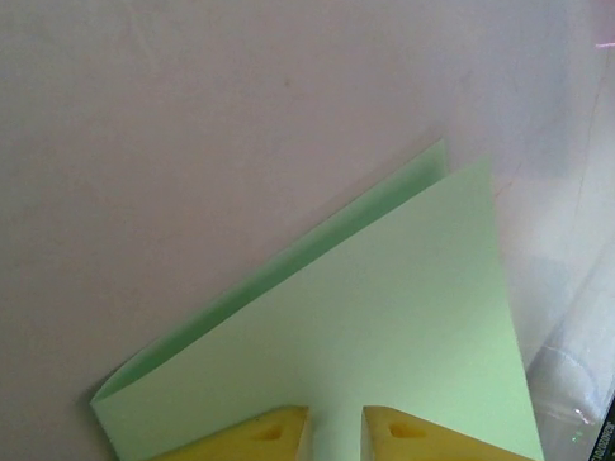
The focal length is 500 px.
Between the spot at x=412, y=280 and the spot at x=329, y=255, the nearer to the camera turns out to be the spot at x=329, y=255.
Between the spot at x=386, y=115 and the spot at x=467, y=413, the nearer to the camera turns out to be the spot at x=386, y=115.
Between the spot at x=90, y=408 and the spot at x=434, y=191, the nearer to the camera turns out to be the spot at x=90, y=408.
